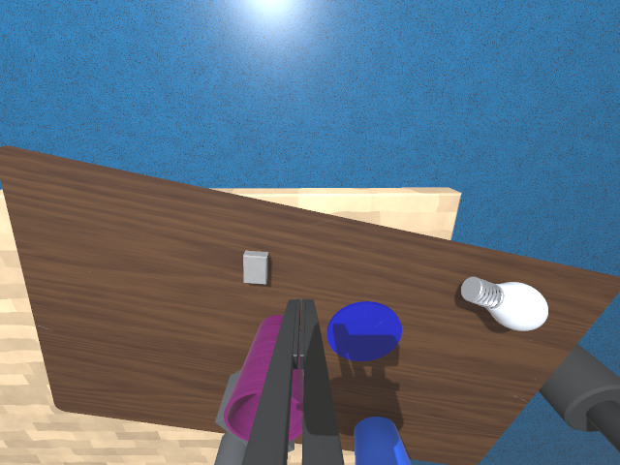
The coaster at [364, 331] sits 11.8 inches from the camera.
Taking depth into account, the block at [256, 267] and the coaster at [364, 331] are 5.9 inches apart.
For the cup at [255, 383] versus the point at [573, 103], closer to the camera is the cup at [255, 383].
